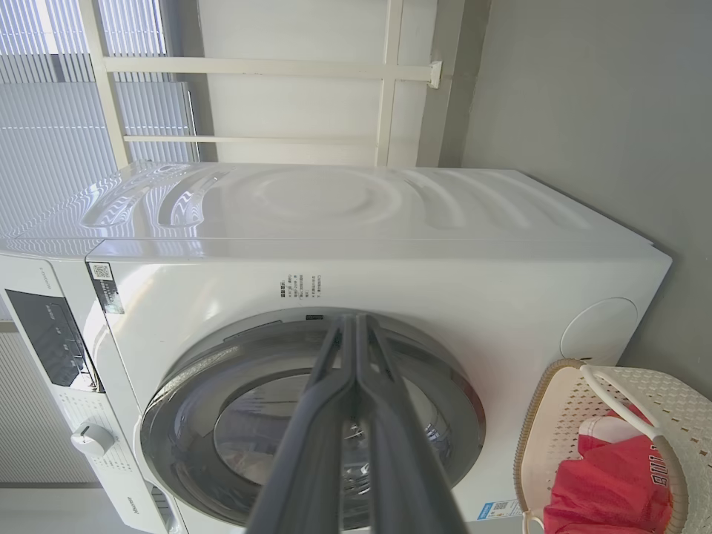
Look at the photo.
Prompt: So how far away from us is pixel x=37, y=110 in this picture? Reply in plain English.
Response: The z-distance from the camera to pixel x=37, y=110 is 100.4 cm.

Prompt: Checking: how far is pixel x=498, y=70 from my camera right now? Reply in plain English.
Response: Looking through the camera, pixel x=498, y=70 is about 86.5 cm away.

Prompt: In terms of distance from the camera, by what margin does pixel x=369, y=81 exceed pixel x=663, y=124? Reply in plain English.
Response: Seen from the camera, pixel x=369, y=81 lies further off than pixel x=663, y=124 by about 56.3 cm.

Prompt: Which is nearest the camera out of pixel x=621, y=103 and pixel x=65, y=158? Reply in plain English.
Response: Comparing pixel x=621, y=103 with pixel x=65, y=158, the nearer to the camera is pixel x=621, y=103.

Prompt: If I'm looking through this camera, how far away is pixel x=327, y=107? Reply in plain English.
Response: Seen from the camera, pixel x=327, y=107 lies at a depth of 103.8 cm.

